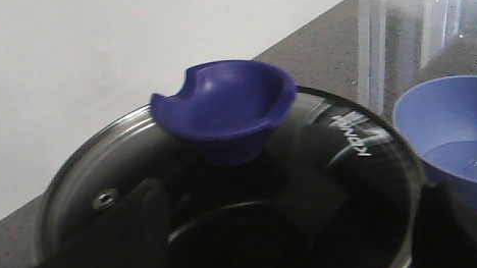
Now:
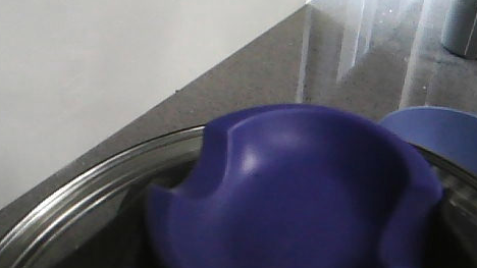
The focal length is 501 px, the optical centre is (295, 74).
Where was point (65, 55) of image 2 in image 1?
[92, 46]
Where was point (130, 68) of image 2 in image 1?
[163, 59]
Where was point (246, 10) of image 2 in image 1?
out of view
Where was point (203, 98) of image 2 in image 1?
hidden
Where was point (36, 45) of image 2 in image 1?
[61, 37]
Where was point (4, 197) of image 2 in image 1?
[46, 181]
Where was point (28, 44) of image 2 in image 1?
[52, 36]
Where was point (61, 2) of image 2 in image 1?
out of view
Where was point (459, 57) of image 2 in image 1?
out of view
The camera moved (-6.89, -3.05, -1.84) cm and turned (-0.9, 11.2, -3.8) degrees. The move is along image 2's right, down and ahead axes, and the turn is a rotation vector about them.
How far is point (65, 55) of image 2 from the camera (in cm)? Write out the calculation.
Match in image 1: (92, 46)
Lens distortion: small
Corrected for the turn = (92, 46) rotated by (0.9, -11.2, 3.8) degrees = (-31, 16)
Parallax in x = -31 − 65 = -96 px
Pixels from centre = -31 − 295 = -326 px
Depth = (focal length × move right − pixels from centre × move ahead) ÷ parallax = (501 × (-6.89) − (-326) × (-1.84)) ÷ (-96) = (-3451.89 − 599.84) ÷ (-96) = -4051.73 ÷ (-96) = 42.2 cm
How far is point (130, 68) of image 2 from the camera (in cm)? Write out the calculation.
Match in image 1: (163, 59)
Lens distortion: small
Corrected for the turn = (163, 59) rotated by (0.9, -11.2, 3.8) degrees = (53, 37)
Parallax in x = 53 − 130 = -77 px
Pixels from centre = 53 − 295 = -242 px
Depth = (focal length × move right − pixels from centre × move ahead) ÷ parallax = (501 × (-6.89) − (-242) × (-1.84)) ÷ (-77) = (-3451.89 − 445.28) ÷ (-77) = -3897.17 ÷ (-77) = 50.6 cm
